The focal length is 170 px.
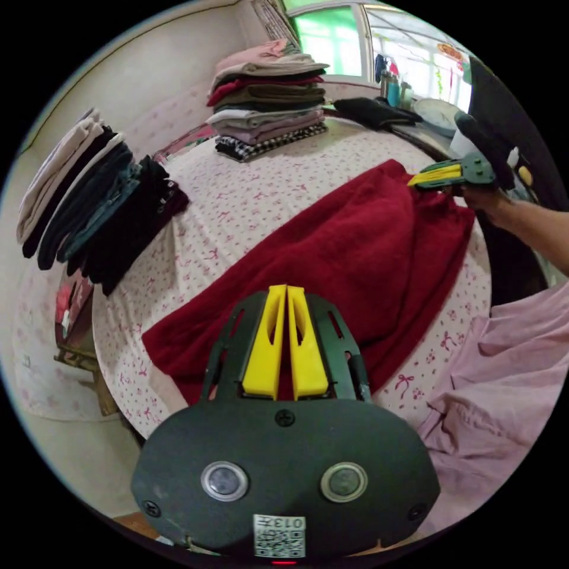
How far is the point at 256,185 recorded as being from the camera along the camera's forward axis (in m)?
0.412

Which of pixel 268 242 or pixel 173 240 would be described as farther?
pixel 173 240

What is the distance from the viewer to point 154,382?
24.4 cm

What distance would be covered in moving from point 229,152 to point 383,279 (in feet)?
2.272

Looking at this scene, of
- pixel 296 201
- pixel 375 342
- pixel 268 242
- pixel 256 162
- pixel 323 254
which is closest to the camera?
pixel 375 342

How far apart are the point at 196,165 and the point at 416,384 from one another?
103.1 cm

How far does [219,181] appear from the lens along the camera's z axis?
46.5 centimetres

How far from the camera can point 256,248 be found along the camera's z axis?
0.946 ft

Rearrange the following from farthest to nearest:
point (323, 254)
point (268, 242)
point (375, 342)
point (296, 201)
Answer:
point (296, 201) → point (268, 242) → point (323, 254) → point (375, 342)

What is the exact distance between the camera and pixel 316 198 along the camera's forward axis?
35.3 centimetres

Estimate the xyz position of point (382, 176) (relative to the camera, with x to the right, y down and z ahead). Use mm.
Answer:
(243, -284, 322)

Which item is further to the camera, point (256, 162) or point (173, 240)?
point (256, 162)

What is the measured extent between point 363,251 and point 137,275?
1.886 ft

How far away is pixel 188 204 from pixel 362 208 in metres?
0.509

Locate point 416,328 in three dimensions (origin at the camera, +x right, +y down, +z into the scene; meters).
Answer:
(0.189, 0.058, 0.195)

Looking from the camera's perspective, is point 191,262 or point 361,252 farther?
point 191,262

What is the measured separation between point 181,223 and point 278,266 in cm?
38.7

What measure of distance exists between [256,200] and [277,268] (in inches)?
10.15

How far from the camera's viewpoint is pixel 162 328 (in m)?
0.244

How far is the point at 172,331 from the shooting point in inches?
9.66

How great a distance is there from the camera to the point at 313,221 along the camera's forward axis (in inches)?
11.63

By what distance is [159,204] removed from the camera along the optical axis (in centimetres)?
38.0

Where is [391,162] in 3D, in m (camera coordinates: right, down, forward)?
(0.299, -0.358, 0.335)
